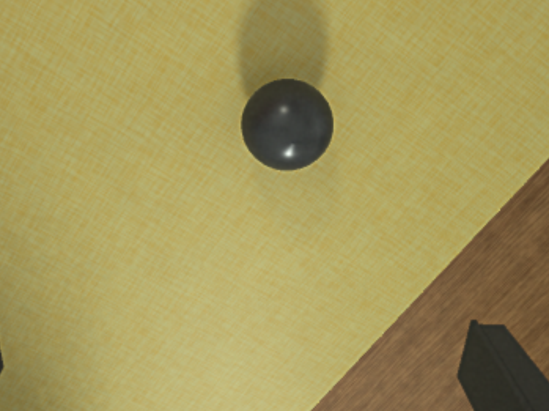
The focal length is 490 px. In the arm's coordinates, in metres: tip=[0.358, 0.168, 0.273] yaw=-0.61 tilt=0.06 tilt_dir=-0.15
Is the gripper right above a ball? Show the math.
Ball: at (287, 125)
Going straight down, the gripper lands at: (214, 39)
Error right in the image ≈ 0.053 m
Error up in the image ≈ -0.050 m
Image right, in the arm's axes = (cos(yaw), sin(yaw)) = (cos(-0.61), sin(-0.61)) = (0.820, -0.573)
Image up, in the arm's axes = (-sin(yaw), cos(yaw)) = (0.573, 0.820)
Move = error right * image right + error up * image up = 0.053 * (0.820, -0.573) + (-0.050) * (0.573, 0.820) = (0.015, -0.071) m
Target = tip + move = (0.358, 0.168) + (0.015, -0.071) = (0.373, 0.097) m
Length of the move = sqrt(0.015^2 + (-0.071)^2) = 0.073 m
Lined up (within 0.02 m)? 0.073 >= 0.02, so no
